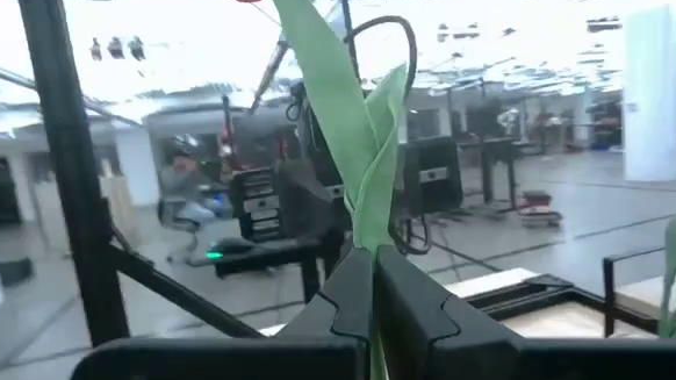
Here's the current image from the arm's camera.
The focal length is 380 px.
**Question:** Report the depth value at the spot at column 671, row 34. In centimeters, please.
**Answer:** around 416 cm

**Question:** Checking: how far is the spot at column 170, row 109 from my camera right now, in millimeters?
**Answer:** around 3538 mm

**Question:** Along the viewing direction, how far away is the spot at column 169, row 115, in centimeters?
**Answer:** around 355 cm

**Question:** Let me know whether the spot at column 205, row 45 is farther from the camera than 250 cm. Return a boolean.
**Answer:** true

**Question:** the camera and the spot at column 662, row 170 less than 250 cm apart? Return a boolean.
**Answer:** false

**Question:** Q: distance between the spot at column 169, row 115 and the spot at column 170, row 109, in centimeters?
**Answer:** around 6 cm

